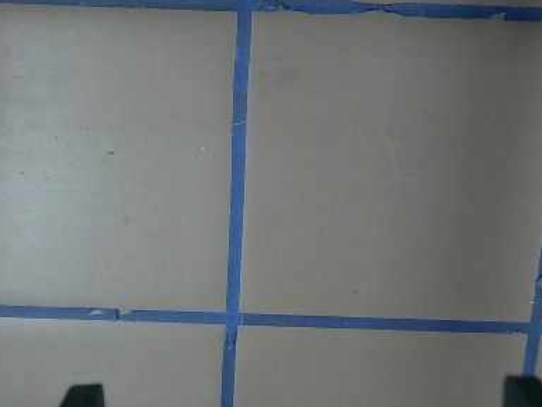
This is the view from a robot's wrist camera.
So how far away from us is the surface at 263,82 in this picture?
Roughly 460 millimetres.
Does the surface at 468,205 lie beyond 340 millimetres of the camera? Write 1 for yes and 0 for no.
1
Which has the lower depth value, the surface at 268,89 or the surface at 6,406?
Should be the surface at 268,89.
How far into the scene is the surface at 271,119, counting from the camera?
468 millimetres, roughly.
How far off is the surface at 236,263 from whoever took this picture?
Roughly 501 millimetres.
